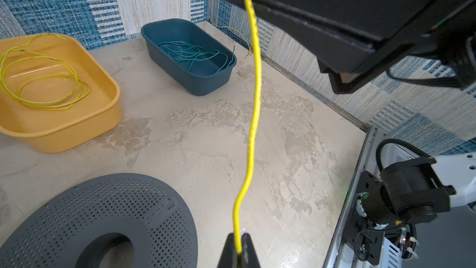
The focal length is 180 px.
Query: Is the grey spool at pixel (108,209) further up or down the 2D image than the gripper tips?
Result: Up
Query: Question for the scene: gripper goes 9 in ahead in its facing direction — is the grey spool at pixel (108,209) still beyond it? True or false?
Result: False
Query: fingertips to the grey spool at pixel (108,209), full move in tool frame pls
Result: Left 16.4 cm, then down 8.1 cm, then forward 10.4 cm
